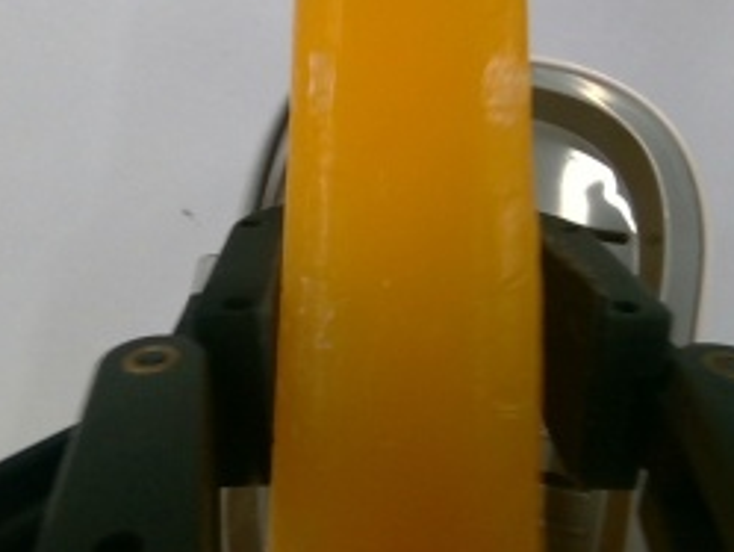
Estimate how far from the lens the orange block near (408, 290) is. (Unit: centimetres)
Somewhere near 7.7 centimetres.
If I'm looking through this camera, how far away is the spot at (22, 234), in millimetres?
173 millimetres or so.
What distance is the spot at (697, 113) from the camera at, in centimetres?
The depth is 17.6 centimetres.
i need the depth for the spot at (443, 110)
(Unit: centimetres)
Around 8.0 centimetres.
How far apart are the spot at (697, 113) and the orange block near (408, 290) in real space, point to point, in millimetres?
About 140 millimetres, straight-line.
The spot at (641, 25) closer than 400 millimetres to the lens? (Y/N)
Y
